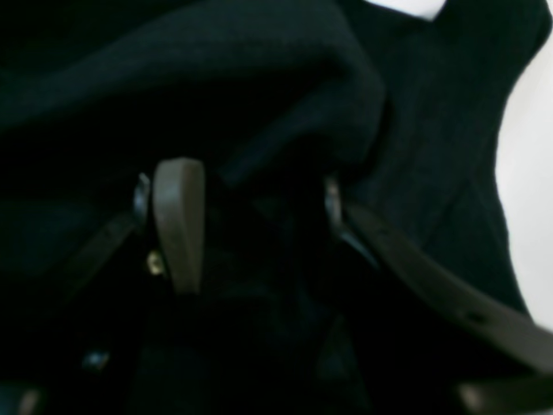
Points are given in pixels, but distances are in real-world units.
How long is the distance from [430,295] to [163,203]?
2.53 inches

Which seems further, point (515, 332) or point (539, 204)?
point (539, 204)

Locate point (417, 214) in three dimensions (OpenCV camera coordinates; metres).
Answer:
(0.052, 0.003, 0.123)

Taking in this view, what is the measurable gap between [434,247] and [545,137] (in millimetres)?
64

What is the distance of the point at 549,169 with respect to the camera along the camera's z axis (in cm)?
13.4

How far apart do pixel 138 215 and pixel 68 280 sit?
25mm

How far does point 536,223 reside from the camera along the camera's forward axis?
0.13 metres

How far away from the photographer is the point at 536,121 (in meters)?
0.13

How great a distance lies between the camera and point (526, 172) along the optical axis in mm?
133

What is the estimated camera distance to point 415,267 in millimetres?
69

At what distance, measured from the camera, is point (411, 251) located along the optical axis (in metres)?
0.07

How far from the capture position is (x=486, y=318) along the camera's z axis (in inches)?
2.23

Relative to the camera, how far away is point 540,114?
13.2 cm

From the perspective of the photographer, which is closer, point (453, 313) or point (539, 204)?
point (453, 313)

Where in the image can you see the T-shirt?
(201, 75)

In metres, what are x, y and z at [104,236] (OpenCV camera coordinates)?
(-0.043, 0.007, 0.075)
